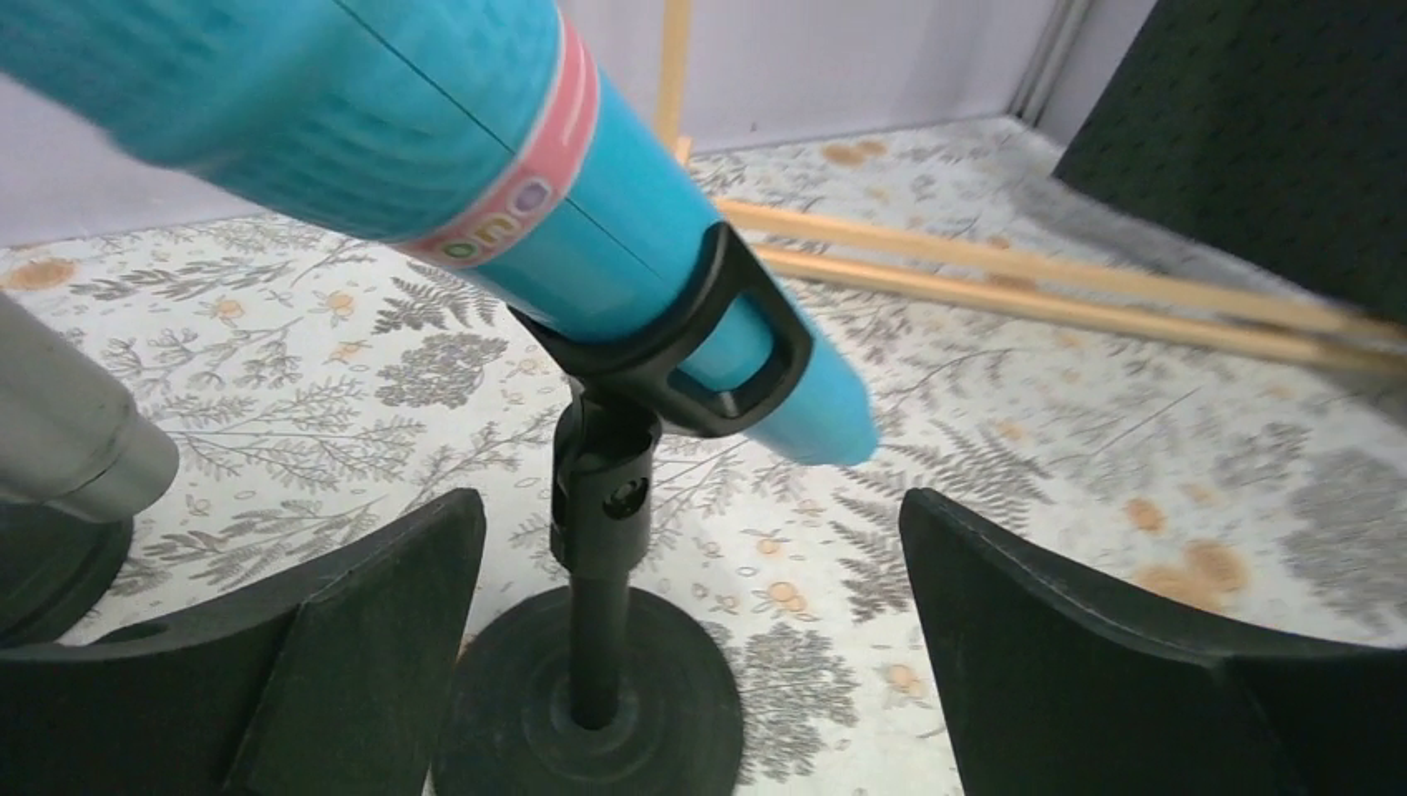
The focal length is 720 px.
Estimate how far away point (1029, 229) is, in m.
0.588
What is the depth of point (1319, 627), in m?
0.341
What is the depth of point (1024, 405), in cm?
42.9
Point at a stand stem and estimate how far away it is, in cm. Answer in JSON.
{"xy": [598, 596], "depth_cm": 18.3}
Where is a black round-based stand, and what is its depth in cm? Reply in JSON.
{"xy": [60, 551], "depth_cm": 27.1}
